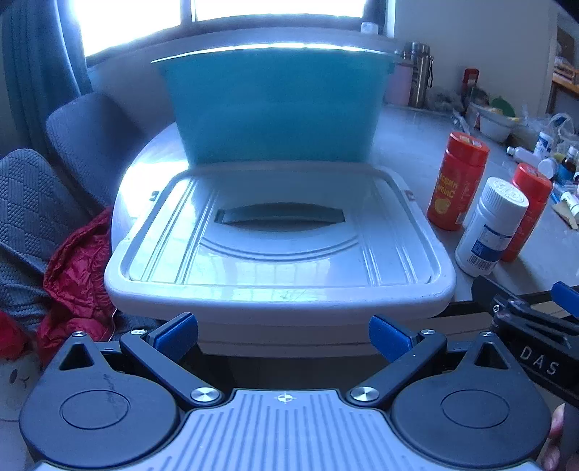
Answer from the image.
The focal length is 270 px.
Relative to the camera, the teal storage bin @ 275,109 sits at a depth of thirty-one centimetres.
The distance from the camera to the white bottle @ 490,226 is twenty centimetres.
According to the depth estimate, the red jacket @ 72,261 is fifty-six centimetres from the camera.
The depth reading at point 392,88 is seventy-two centimetres.
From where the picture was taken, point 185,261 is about twenty-five centimetres away.
